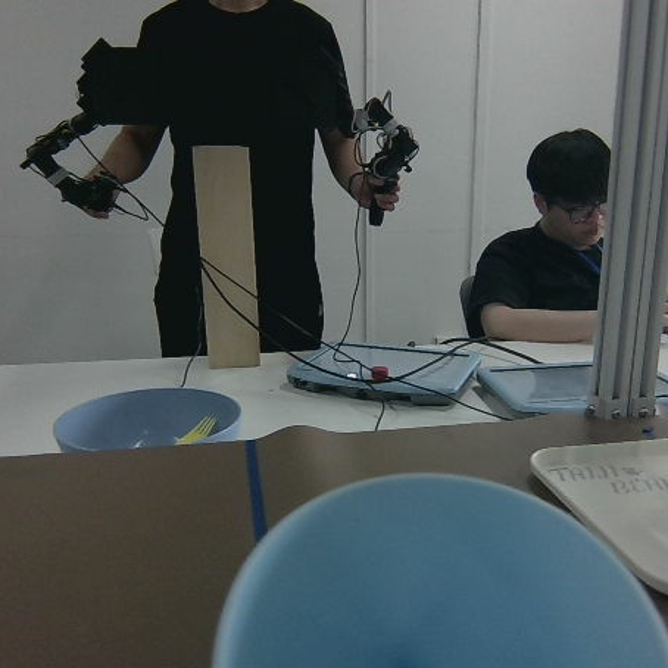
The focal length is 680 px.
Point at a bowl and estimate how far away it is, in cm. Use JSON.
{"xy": [136, 418], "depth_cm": 81.6}
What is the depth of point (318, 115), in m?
1.180
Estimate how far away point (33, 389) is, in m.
1.133
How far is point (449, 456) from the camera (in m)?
0.641
